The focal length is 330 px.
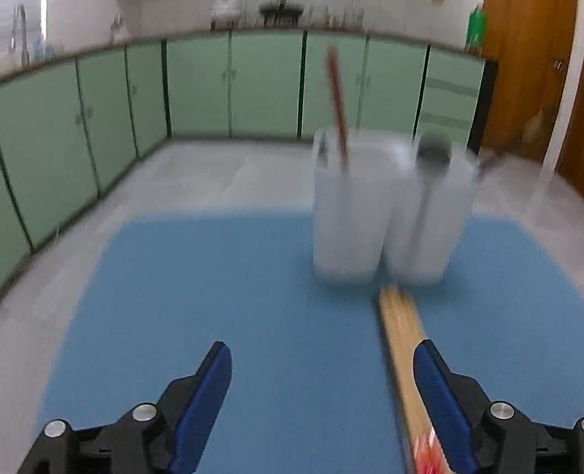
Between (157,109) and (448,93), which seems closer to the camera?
(448,93)

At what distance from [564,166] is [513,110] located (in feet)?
2.25

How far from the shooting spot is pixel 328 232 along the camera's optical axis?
0.29 meters

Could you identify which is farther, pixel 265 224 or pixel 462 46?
pixel 462 46

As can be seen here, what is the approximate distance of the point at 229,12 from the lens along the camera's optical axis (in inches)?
71.55

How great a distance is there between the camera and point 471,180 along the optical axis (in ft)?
0.81

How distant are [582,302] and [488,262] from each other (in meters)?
0.14

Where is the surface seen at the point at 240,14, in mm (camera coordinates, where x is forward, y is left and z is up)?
(1868, 383, 1510)

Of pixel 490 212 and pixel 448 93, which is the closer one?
pixel 490 212

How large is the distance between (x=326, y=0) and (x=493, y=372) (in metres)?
2.49

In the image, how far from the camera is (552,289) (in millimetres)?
309

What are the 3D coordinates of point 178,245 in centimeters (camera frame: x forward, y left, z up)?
(36.4, 13.0, -0.8)

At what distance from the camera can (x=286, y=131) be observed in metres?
2.07

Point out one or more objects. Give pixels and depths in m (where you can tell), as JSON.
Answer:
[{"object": "blue table", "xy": [241, 301], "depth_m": 0.297}, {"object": "red-handled utensil", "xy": [338, 105]}]

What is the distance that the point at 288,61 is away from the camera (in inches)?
71.03

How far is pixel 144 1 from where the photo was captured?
6.654 ft

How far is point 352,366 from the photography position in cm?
24.1

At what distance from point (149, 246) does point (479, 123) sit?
6.852 ft
